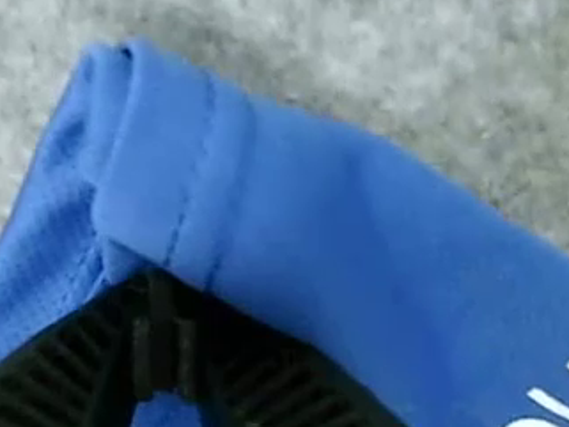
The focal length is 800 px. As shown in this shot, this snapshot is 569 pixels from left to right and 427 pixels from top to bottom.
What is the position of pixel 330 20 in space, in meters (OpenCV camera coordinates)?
(0.006, -0.024, 0.100)

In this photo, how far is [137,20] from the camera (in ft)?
0.32

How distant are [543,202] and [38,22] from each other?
0.07 m

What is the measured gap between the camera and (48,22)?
0.09m

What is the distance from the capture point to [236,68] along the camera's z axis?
0.10 meters

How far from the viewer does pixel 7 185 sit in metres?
0.10

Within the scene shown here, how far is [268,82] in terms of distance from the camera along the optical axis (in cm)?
10.1

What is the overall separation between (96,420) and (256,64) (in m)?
0.05

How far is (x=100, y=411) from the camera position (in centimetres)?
9.8

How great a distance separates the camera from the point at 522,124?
0.11m

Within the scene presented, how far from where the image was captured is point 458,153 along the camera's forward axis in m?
0.11

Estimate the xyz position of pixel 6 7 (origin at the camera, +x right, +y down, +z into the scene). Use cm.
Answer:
(-3.3, -2.5, 9.3)

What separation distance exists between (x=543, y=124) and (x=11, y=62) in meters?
0.07

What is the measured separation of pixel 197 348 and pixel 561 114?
57 millimetres

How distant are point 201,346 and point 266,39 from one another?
0.04 m

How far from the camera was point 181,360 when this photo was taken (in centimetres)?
11.4

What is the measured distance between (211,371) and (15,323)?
0.03m

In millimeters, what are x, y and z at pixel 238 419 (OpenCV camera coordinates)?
(-5, 24, 96)
